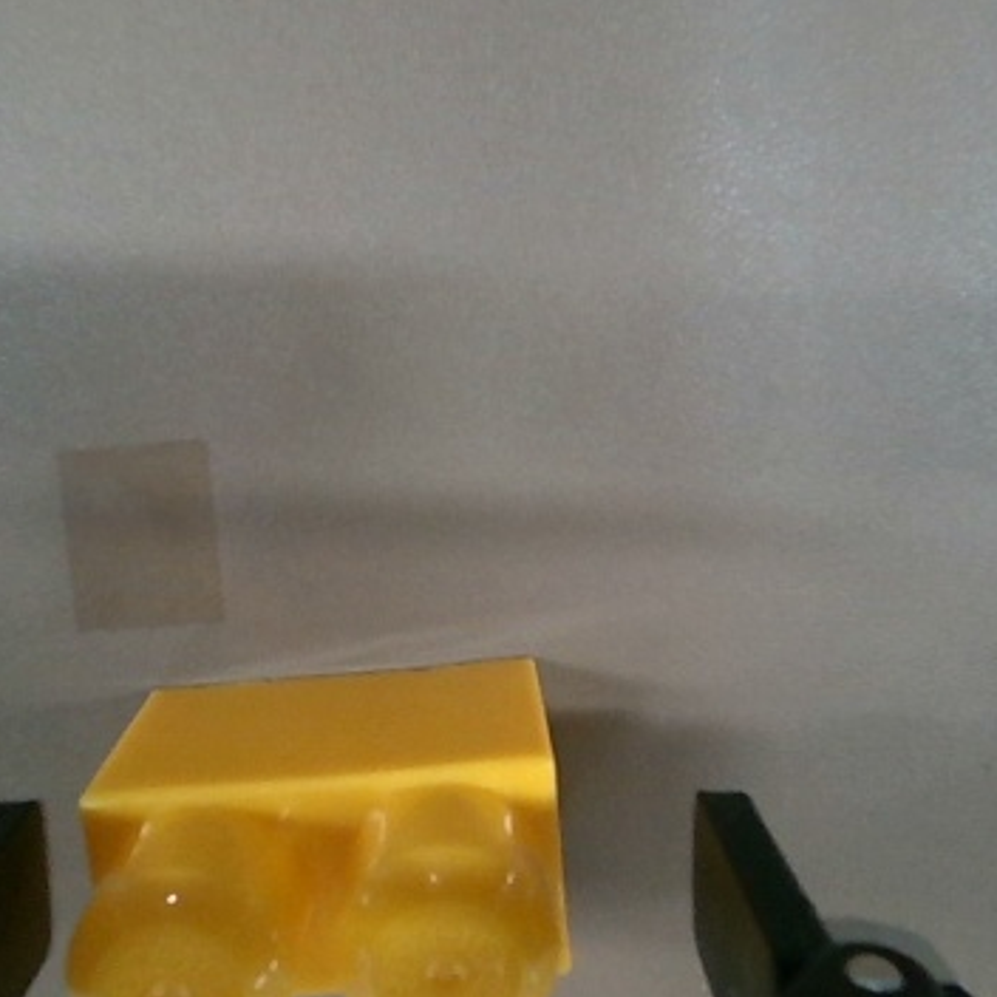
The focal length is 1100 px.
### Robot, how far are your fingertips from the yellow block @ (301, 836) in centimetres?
About 1.9 cm.

